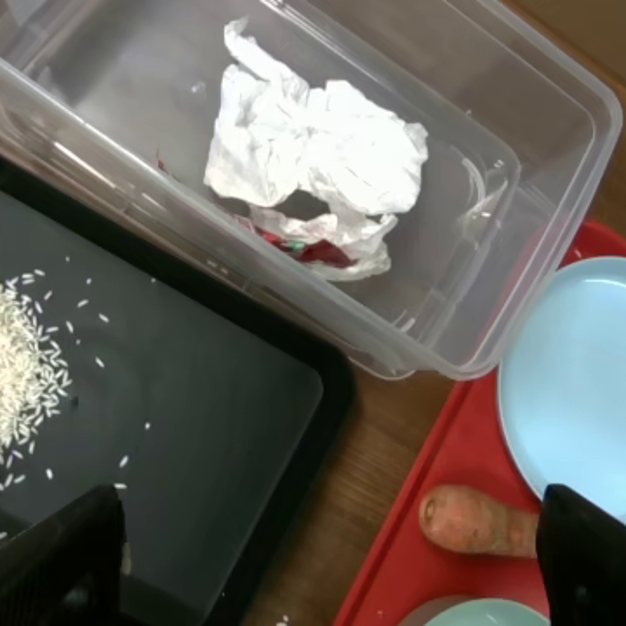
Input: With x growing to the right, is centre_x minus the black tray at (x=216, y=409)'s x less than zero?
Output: no
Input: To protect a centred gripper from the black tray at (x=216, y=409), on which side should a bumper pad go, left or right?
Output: left
